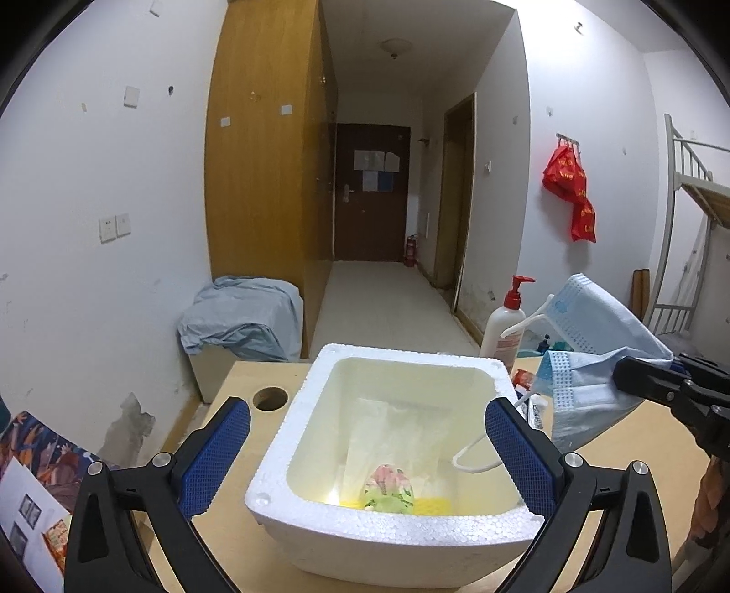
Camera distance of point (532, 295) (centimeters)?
157.4 cm
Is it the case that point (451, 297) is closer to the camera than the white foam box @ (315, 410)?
no
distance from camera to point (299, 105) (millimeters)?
1148 mm
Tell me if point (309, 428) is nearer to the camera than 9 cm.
no
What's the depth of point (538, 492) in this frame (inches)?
2.4 in
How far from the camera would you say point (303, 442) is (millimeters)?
170 mm
